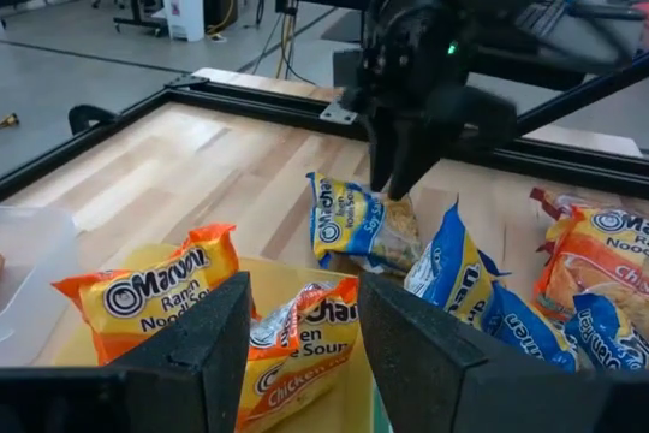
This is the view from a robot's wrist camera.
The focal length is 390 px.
Operator: Reading the picture like a line of English text, which of the blue-and-yellow Maruchan packet @ (361, 223) or the blue Maruchan packet @ (601, 330) would you reach last?
Robot: The blue Maruchan packet
Operator: Suppose the blue-and-yellow Maruchan packet @ (361, 223) were placed in the blue Maruchan packet @ (601, 330)'s spot. Would it appear smaller in the camera image than it does now?
Robot: No
Operator: If the gripper always grabs whichever remaining object is closest to the camera, would it grab the blue Maruchan packet @ (601, 330) later than the blue-and-yellow Maruchan packet @ (361, 223)?
Robot: No
Operator: A tool is carried from the blue Maruchan packet @ (601, 330) straight over to the blue-and-yellow Maruchan packet @ (361, 223). Does it head left or right in the picture?
Robot: Left
